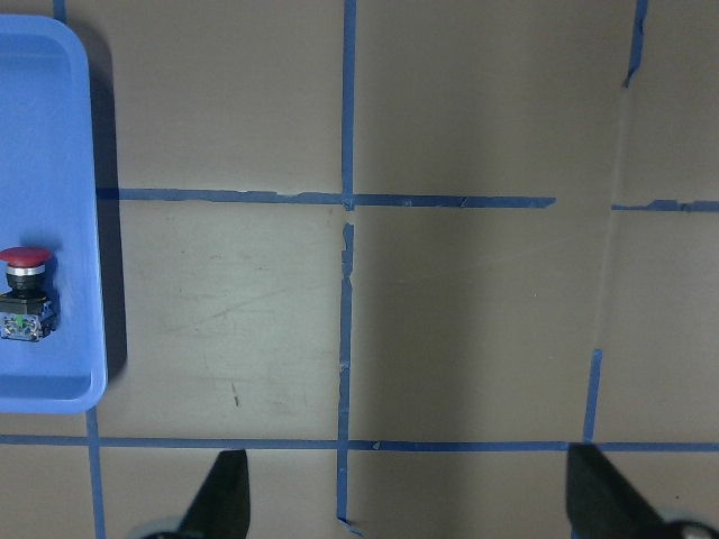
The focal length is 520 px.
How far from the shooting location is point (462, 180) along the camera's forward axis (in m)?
0.461

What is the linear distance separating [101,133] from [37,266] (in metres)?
0.128

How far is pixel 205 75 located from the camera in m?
0.439

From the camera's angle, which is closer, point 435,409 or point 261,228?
point 261,228

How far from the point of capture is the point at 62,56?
1.395 ft

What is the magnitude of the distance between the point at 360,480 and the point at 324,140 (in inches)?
12.92

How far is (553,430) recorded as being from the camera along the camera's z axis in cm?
51.0

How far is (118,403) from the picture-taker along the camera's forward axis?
1.627ft

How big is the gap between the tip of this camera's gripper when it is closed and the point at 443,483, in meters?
0.396

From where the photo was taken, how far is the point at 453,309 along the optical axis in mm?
484

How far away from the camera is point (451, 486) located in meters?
0.520

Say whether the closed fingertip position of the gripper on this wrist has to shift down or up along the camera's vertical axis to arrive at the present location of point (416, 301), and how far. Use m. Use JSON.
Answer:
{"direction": "up", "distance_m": 0.030}

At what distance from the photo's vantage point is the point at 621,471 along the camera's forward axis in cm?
52.1

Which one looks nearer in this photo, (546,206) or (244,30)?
(244,30)

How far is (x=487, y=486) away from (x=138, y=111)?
1.570 ft

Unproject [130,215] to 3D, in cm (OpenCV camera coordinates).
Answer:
(-20.5, -5.0, 46.2)

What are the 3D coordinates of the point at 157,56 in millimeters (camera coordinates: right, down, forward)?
(-171, -180, 436)

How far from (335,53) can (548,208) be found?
0.230 m

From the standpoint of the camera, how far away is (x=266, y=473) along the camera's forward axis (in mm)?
513

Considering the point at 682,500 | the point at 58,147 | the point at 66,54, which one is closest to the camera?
the point at 66,54

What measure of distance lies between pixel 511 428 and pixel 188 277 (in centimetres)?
34.0

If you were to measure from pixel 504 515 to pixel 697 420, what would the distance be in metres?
0.212

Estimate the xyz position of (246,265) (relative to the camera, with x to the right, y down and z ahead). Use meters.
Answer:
(-0.105, -0.006, 0.472)

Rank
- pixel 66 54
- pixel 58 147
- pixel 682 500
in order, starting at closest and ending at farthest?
pixel 66 54, pixel 58 147, pixel 682 500

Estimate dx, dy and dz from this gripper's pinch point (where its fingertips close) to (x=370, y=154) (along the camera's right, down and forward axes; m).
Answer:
(-0.006, -0.160, 0.295)

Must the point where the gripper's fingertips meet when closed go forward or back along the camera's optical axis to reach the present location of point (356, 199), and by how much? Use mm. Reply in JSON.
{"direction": "forward", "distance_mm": 302}

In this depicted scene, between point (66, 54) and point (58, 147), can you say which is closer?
point (66, 54)
